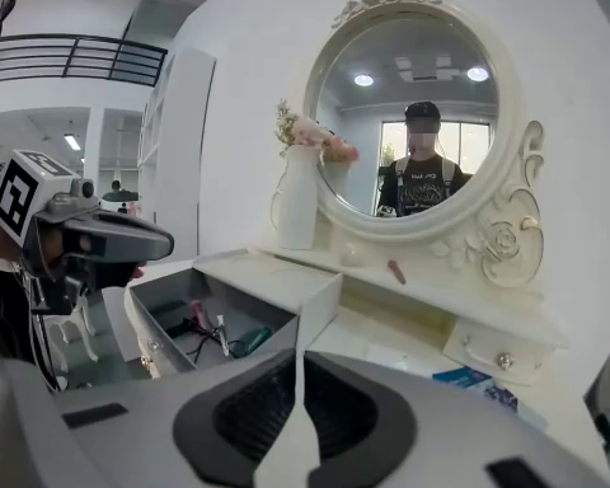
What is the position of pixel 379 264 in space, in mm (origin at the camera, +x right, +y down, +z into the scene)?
(155, 42, 382)

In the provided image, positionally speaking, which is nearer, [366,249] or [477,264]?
[477,264]

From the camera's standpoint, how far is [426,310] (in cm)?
32.5

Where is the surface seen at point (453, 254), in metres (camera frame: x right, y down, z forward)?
(0.279, 0.016, 0.310)

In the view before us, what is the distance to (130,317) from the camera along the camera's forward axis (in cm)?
24.5

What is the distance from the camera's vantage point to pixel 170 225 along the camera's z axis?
95.5cm

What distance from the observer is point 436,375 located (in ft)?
0.620

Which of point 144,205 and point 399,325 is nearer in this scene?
point 399,325

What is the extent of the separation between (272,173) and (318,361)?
593 mm

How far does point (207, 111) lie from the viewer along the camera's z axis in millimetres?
935

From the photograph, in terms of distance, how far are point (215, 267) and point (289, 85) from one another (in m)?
0.582

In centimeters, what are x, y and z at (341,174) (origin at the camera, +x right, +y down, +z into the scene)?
(10.1, -19.5, 52.0)

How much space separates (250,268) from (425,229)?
0.336 m

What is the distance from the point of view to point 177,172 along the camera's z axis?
924 mm

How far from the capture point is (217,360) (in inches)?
7.41

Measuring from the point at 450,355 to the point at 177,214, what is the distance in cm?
125.8

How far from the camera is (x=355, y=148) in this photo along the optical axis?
0.463m

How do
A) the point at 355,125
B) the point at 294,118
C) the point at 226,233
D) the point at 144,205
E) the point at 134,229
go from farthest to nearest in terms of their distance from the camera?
the point at 144,205 → the point at 226,233 → the point at 355,125 → the point at 294,118 → the point at 134,229

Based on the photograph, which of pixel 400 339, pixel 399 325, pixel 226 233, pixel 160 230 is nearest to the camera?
pixel 160 230

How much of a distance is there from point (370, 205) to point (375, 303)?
0.743ft

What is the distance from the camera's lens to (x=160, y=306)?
0.810 ft

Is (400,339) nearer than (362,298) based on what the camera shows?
Yes

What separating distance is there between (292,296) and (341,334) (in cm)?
11.3
